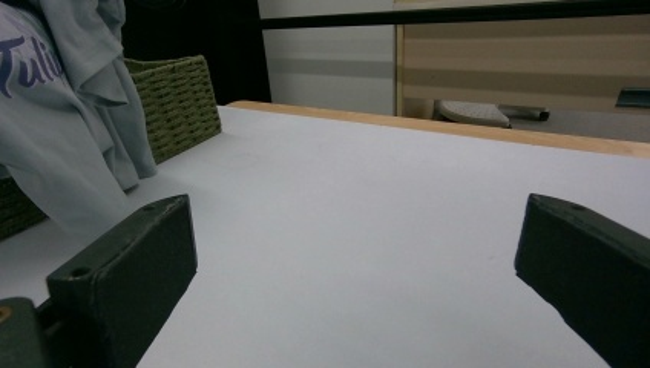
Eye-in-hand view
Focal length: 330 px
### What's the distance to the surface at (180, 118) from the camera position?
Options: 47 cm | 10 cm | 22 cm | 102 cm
47 cm

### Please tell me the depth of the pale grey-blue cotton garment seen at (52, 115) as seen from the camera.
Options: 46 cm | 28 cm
28 cm

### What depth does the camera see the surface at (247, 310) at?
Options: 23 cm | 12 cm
23 cm

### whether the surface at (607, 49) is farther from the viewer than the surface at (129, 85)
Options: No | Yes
Yes

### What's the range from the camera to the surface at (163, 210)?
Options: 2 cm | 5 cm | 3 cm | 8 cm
8 cm

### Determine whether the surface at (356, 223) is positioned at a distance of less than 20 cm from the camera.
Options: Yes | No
No

